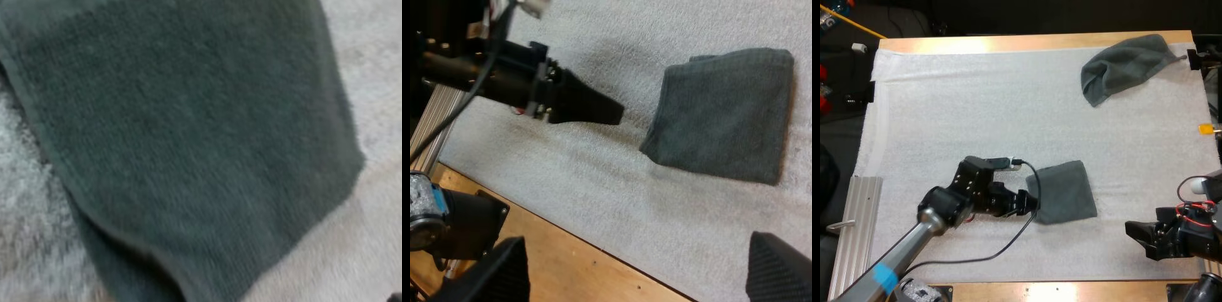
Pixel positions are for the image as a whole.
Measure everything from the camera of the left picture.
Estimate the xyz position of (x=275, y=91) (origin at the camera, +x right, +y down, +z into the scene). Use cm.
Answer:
(3.5, -2.7, 23.8)

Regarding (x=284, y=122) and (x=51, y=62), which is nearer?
(x=51, y=62)

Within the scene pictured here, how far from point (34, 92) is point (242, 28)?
9.8 cm

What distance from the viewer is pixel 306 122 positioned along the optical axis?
251 millimetres

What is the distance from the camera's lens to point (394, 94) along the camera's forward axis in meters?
0.321

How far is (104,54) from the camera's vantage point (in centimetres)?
18.3

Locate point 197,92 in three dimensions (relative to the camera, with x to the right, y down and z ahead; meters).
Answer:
(-0.001, -0.024, 0.209)

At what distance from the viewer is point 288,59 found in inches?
9.62

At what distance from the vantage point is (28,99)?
16.9 cm

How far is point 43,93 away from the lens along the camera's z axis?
170 millimetres

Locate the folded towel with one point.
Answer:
(186, 125)

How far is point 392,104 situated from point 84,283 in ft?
0.738

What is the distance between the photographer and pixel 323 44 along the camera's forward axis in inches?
10.49

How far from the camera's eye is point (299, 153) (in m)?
0.246

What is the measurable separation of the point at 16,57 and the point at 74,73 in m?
0.019

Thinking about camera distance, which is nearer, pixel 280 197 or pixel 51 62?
pixel 51 62

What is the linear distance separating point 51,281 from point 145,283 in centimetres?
3.6
